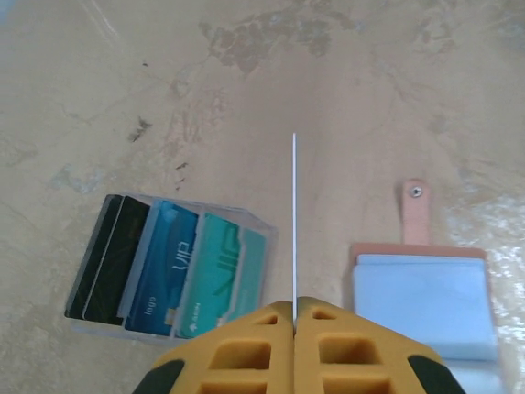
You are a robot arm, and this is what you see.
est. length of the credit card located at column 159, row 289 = 90mm
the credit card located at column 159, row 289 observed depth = 251mm
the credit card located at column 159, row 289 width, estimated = 31mm
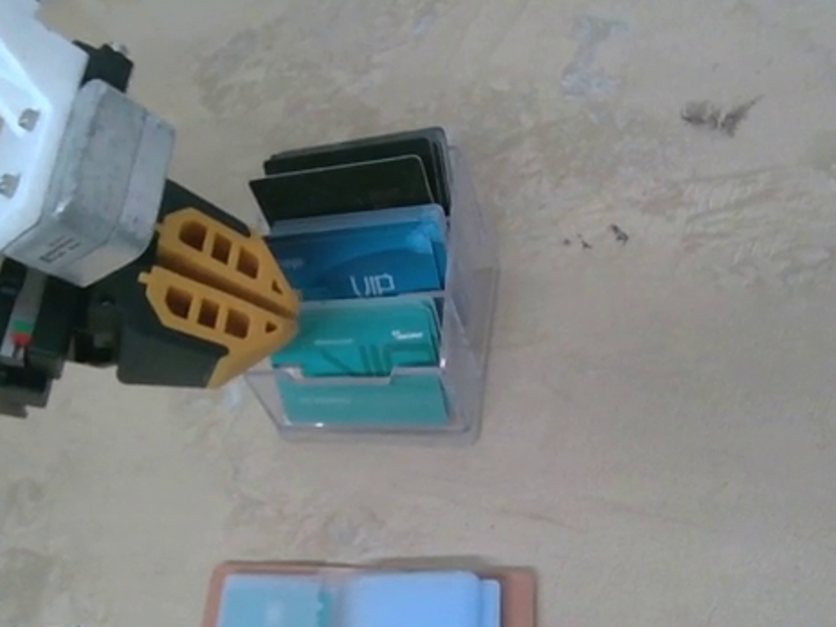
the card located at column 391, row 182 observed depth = 301mm
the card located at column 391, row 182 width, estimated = 20mm
